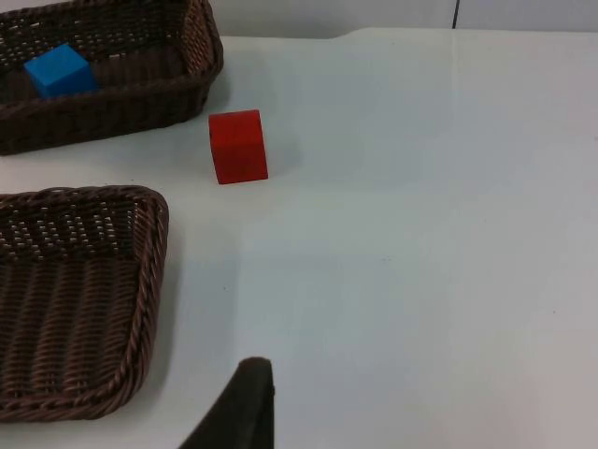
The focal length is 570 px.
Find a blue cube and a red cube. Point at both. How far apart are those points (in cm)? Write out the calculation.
Blue cube: pixel (59, 70), depth ≈ 57.4 cm
Red cube: pixel (236, 147), depth ≈ 52.4 cm
Offset in the image plane ≈ 20.0 cm
Depth offset = 57.4 - 52.4 = 5.0 cm
Straight-line distance = √(offset in the image plane² + depth offset²) = √(20.0² + 5.0²) = 20.6 cm
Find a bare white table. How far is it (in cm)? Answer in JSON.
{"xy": [420, 234], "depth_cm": 50.4}
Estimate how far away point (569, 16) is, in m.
0.690
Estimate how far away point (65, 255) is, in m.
0.490
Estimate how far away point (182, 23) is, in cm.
67.4
